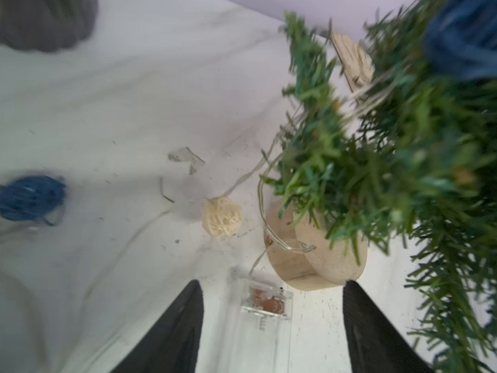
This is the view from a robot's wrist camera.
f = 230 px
To face the battery box near [265, 311] head-on, the hand should translate 0.9 cm left and 10.4 cm down.
